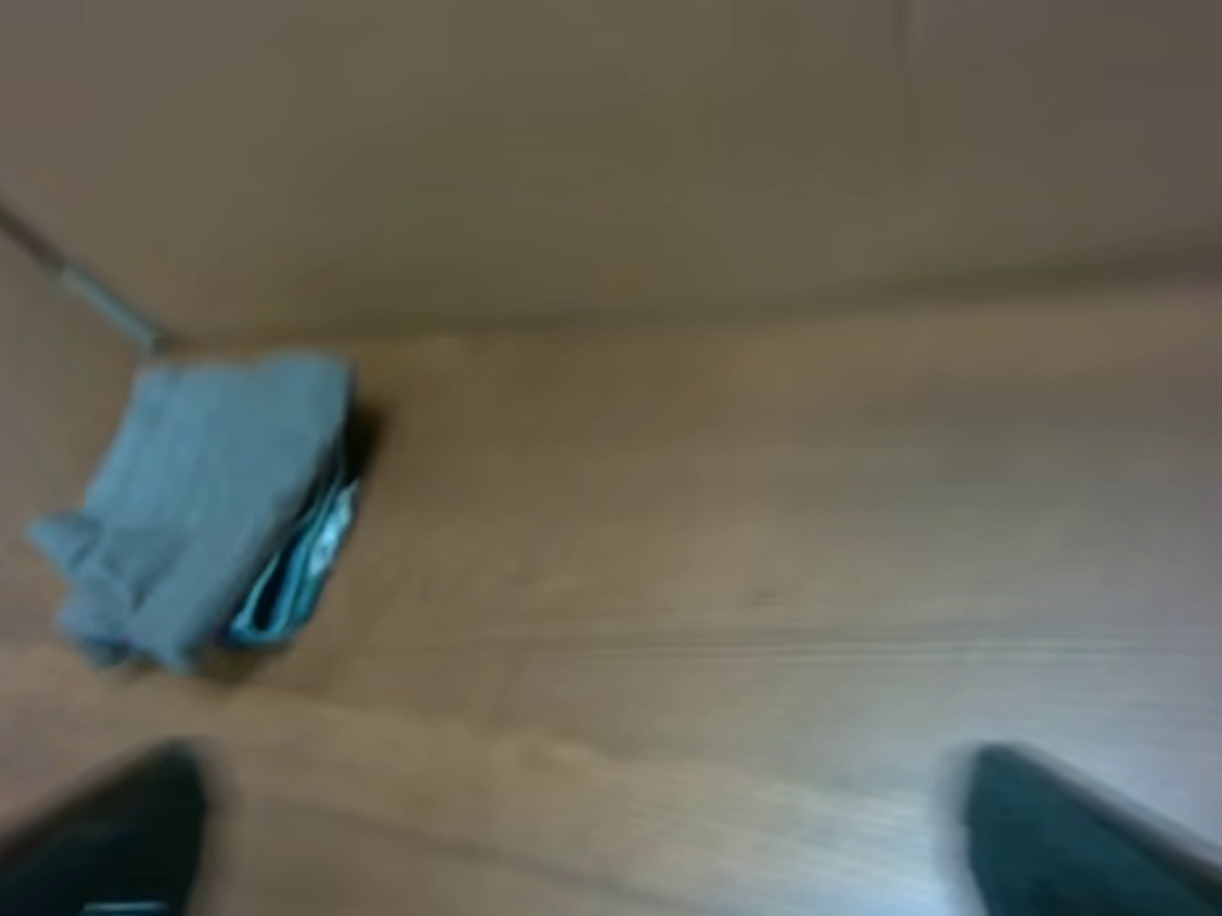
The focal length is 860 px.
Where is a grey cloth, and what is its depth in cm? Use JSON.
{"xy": [164, 542], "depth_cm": 72.8}
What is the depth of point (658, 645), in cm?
57.6
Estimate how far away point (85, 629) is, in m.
0.70
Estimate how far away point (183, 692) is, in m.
0.72
